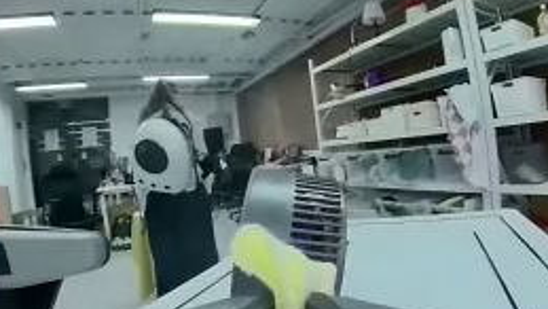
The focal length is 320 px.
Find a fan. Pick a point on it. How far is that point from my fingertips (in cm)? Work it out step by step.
Where the fingertips would meet: pixel (272, 290), depth ≈ 10.7 cm
Fan: pixel (297, 214), depth ≈ 23.8 cm
Forward = object depth − fingertip depth = 23.8 − 10.7 = 13.1 cm
Right of the fingertips ≈ 1.1 cm
Down from the fingertips ≈ 0.3 cm
Distance = √(forward² + right² + down²) = √(13.1² + 1.1² + 0.3²) = 13.1 cm
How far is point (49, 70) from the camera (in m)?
4.601
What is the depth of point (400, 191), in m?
2.740
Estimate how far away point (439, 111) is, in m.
2.215
